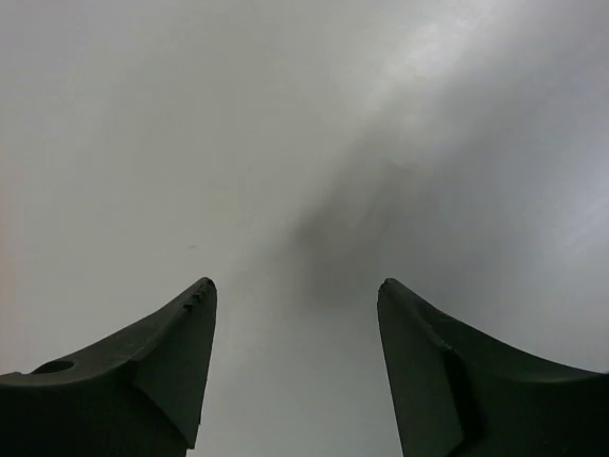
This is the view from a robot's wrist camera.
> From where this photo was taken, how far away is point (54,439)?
0.06 m.
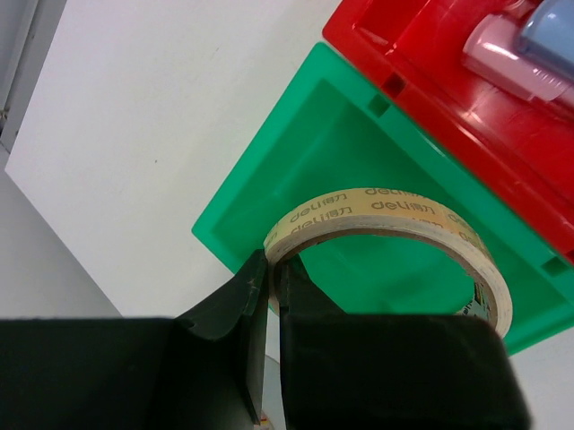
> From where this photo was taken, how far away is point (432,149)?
0.13 m.
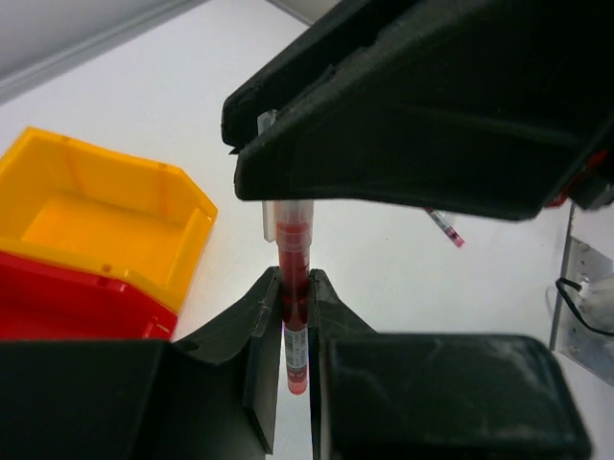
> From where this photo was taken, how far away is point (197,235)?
0.36 m.
